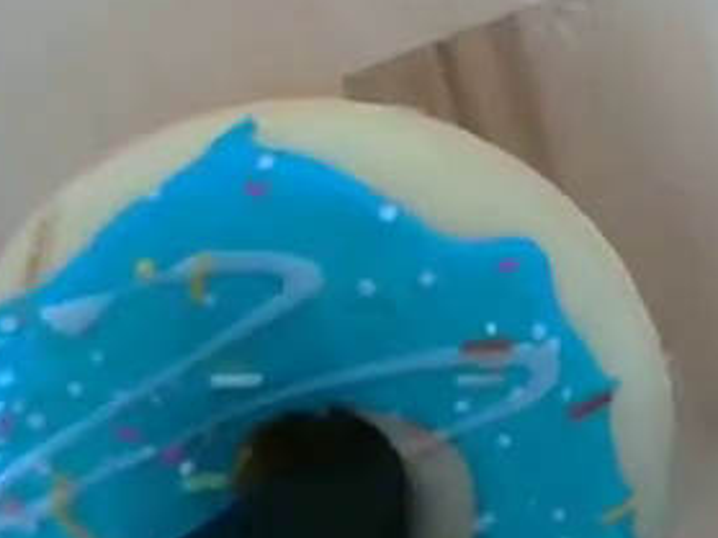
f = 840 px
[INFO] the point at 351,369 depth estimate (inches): 3.3
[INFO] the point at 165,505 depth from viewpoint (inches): 3.5
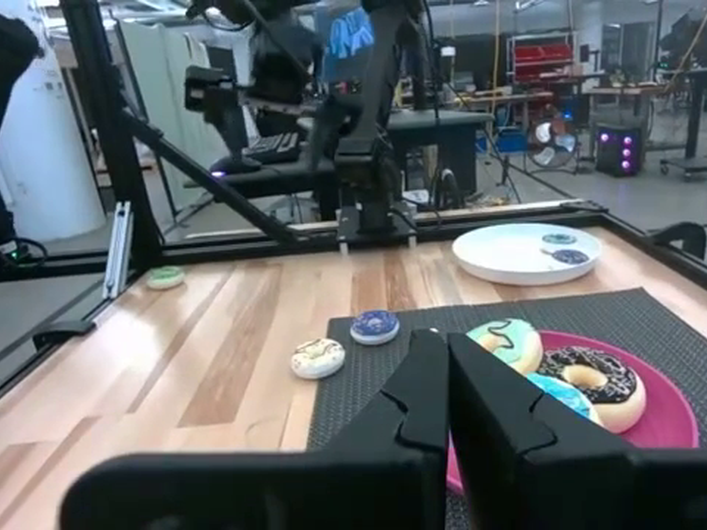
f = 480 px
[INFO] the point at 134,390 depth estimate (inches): 17.8
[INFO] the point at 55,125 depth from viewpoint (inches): 116.9
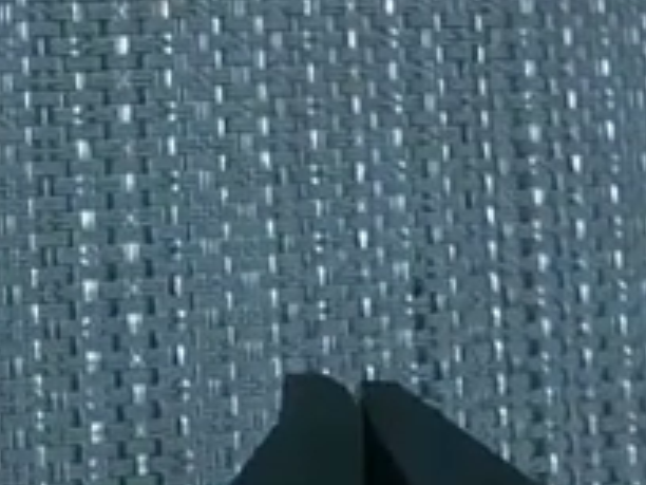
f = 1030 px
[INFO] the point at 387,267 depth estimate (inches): 6.4
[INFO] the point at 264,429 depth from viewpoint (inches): 6.2
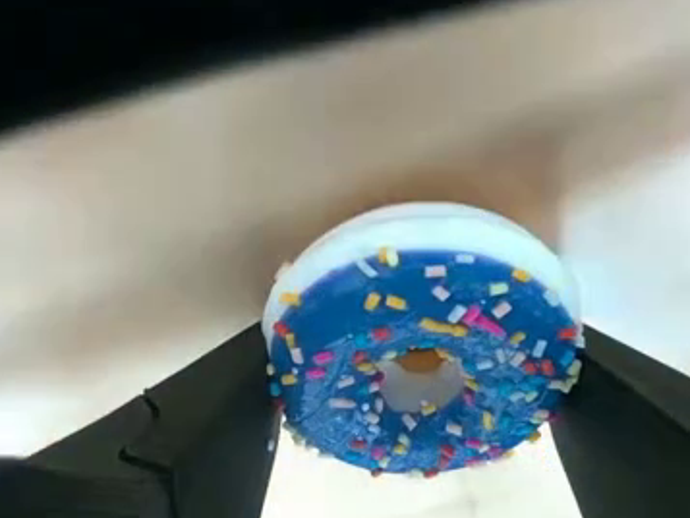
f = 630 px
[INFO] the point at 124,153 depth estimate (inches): 3.7
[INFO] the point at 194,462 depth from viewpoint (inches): 2.6
